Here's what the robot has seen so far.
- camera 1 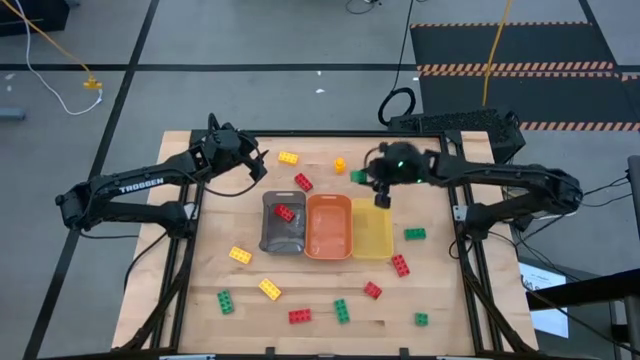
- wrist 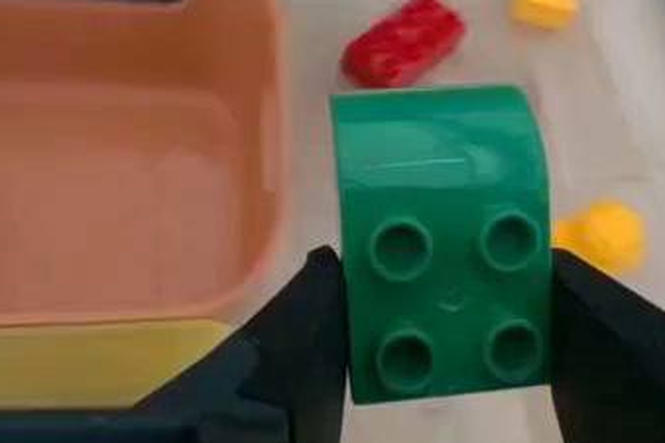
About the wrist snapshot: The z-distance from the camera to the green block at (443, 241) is 8.9 centimeters.
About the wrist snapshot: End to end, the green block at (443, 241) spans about 4.5 centimeters.
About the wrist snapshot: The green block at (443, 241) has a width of 3.0 centimeters.
